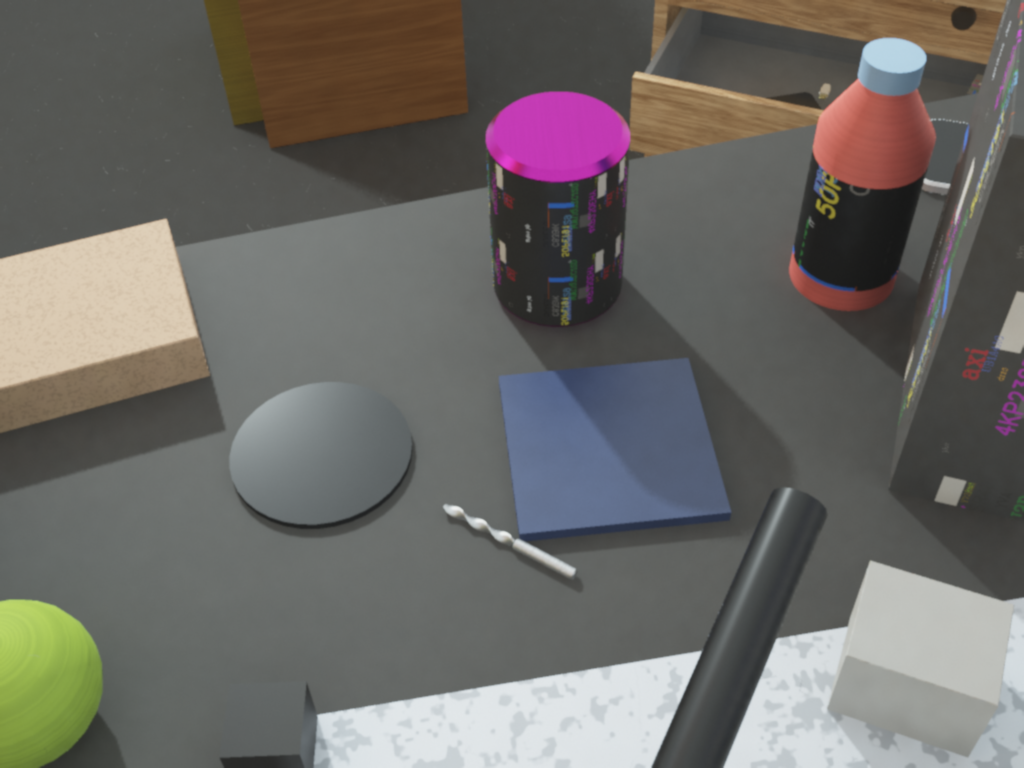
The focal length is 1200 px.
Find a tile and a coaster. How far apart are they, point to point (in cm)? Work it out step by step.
Tile: at (610, 450), depth ≈ 60.5 cm
Coaster: at (321, 455), depth ≈ 61.2 cm
Gap in the image plane ≈ 14.6 cm
Depth gap = 61.2 - 60.5 = 0.7 cm
Distance = sqrt(gap in the image plane^2 + depth gap^2) = sqrt(14.6^2 + 0.7^2) = 14.6 cm
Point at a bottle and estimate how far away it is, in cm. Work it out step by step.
Position in the image: (864, 182)
Opposite edges: (828, 307), (901, 40)
Size in pixels = sqrt((901 - 828)^2 + (307 - 40)^2) = 277 px
Real size ≈ 15.1 cm
Depth = focal length * real size / size in pixels = 1200 * 15.1 / 277 = 65.4 cm
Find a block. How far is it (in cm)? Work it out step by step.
Position in the image: (922, 659)
Opposite edges: (902, 734), (947, 585)
Size in pixels = sqrt((947 - 902)^2 + (734 - 585)^2) = 156 px
Real size ≈ 6.5 cm
Depth = focal length * real size / size in pixels = 1200 * 6.5 / 156 = 50.0 cm
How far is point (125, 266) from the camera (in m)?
0.67
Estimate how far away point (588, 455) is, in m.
0.60
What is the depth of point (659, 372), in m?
0.64
